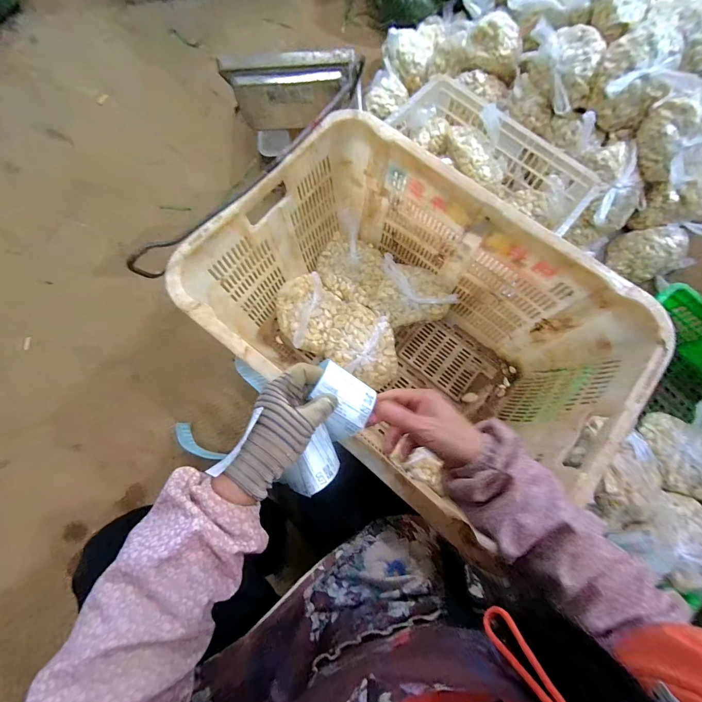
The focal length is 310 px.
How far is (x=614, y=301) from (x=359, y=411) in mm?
460

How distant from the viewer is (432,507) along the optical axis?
405 mm

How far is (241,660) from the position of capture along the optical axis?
29.9 centimetres

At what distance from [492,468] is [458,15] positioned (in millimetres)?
1338

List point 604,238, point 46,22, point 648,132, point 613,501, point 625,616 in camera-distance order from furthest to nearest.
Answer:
point 46,22 > point 604,238 > point 648,132 > point 613,501 > point 625,616

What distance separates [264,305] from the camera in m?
0.767

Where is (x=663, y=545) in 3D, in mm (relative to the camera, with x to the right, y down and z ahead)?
(575, 358, 578)

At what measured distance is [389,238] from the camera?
2.564 feet

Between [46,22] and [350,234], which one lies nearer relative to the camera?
[350,234]

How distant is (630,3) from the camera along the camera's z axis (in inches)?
27.40

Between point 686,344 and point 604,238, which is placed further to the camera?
point 604,238

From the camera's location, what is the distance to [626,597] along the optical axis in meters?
0.282

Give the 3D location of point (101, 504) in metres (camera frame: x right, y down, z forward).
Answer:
(-0.585, 0.359, 0.734)

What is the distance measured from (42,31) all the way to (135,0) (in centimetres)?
32.6

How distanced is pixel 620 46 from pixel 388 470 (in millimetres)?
1032

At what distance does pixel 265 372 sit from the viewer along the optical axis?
445 mm

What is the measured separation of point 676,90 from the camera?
68.1 cm

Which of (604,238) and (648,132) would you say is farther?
(604,238)

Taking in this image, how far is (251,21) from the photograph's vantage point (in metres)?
1.057

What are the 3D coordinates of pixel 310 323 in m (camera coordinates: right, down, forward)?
(-0.098, -0.066, 0.763)

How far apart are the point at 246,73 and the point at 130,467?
868 mm

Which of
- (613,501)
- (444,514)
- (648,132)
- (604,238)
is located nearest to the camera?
(444,514)

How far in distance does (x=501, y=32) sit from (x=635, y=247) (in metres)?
0.621
